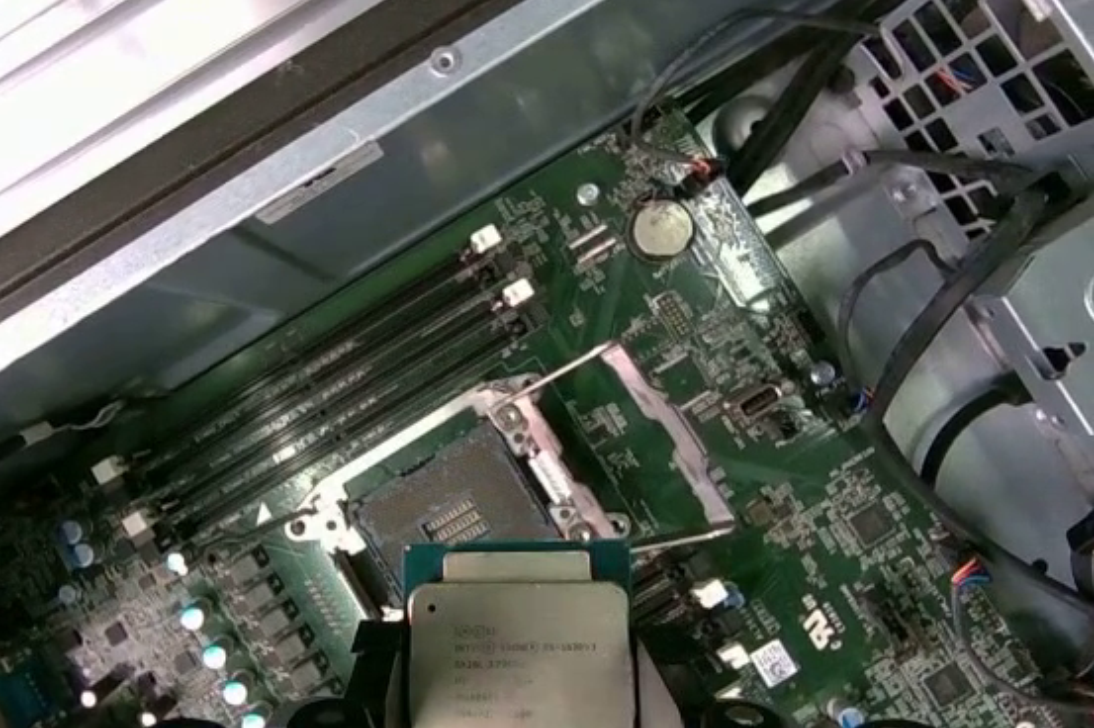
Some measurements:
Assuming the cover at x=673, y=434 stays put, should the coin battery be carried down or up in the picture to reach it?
Down.
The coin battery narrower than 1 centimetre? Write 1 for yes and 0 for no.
0
